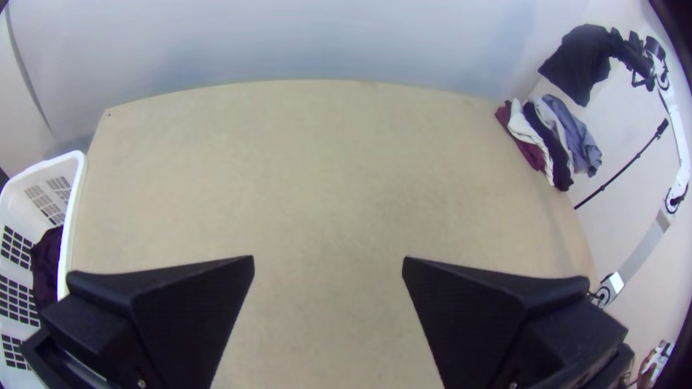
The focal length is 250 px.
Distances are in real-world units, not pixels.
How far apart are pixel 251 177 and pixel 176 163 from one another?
0.127 meters

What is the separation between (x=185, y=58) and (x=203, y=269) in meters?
0.603

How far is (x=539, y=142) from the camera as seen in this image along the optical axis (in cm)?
56.0

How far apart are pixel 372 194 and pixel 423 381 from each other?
0.280m

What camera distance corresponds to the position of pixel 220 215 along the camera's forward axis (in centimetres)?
29.9

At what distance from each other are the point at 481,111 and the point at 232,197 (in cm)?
68.3

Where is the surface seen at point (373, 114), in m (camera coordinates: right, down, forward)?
(0.056, -0.157, 0.479)

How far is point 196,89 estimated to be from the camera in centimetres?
40.6

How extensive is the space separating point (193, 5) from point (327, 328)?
631mm

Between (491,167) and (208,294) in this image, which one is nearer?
(208,294)

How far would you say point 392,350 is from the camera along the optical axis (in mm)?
265

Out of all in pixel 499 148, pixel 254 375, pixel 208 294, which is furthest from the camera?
pixel 499 148

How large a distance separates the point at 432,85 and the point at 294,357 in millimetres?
838

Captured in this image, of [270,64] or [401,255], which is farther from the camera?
[270,64]

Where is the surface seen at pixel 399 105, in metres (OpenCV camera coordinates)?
(0.121, -0.196, 0.522)

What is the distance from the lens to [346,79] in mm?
658

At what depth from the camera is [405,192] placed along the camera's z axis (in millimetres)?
395

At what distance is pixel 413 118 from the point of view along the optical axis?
508 millimetres

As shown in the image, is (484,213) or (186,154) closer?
(186,154)

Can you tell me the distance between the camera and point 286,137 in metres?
0.393

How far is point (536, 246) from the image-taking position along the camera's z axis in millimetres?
425

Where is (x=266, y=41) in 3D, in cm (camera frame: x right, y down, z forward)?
(-17.9, -36.0, 48.9)

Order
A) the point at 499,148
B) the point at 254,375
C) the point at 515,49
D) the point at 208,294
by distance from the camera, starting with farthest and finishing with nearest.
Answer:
the point at 515,49 → the point at 499,148 → the point at 254,375 → the point at 208,294
